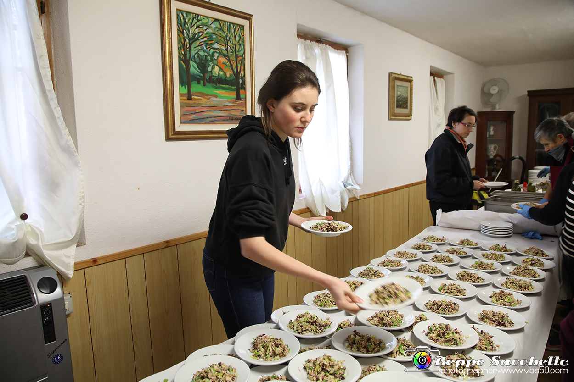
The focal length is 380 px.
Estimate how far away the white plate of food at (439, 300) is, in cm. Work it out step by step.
Endpoints: (415, 301), (466, 310)
Actual size ≈ 19.5 cm
Size in the image = sqrt((466 - 415)^2 + (310 - 301)^2) = 52 px
Distance from the camera = focal length * actual size / size in the image = 380 * 19.5 / 52 = 142.5 cm
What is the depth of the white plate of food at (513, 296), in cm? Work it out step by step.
Endpoints: (477, 293), (530, 304)
Actual size ≈ 21.2 cm
Size in the image = sqrt((530 - 477)^2 + (304 - 293)^2) = 54 px
Distance from the camera = focal length * actual size / size in the image = 380 * 21.2 / 54 = 149.2 cm
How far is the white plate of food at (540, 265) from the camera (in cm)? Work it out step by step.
Endpoints: (513, 258), (555, 266)
Actual size ≈ 21.6 cm
Size in the image = sqrt((555 - 513)^2 + (266 - 258)^2) = 43 px
Distance from the camera = focal length * actual size / size in the image = 380 * 21.6 / 43 = 190.9 cm
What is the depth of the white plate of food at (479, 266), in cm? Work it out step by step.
Endpoints: (461, 261), (501, 269)
Actual size ≈ 20.2 cm
Size in the image = sqrt((501 - 461)^2 + (269 - 261)^2) = 41 px
Distance from the camera = focal length * actual size / size in the image = 380 * 20.2 / 41 = 187.2 cm
